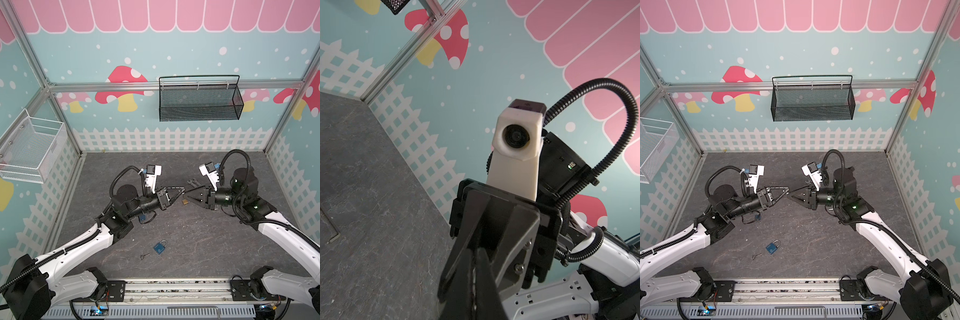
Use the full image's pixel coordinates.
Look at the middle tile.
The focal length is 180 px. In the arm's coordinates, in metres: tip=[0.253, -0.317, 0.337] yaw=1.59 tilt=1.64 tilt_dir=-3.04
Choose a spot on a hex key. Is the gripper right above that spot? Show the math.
Hex key: at (325, 214)
Going straight down, the gripper lands at: (441, 281)
Offset right in the picture ≈ -0.078 m
Offset up in the picture ≈ 0.239 m
Picture right, in the arm's axes = (cos(yaw), sin(yaw)) = (cos(1.59), sin(1.59)) = (-0.019, 1.000)
Picture up, in the arm's axes = (-sin(yaw), cos(yaw)) = (-1.000, -0.019)
Move = offset right × picture right + offset up × picture up = -0.078 × (-0.019, 1.000) + 0.239 × (-1.000, -0.019) = (-0.238, -0.083) m
Goal = tip + move = (0.253, -0.317) + (-0.238, -0.083) = (0.015, -0.400) m
Distance to move = √((-0.238)² + (-0.083)²) = 0.252 m
Lined up (within 0.02 m)? 0.252 ≥ 0.02, so no
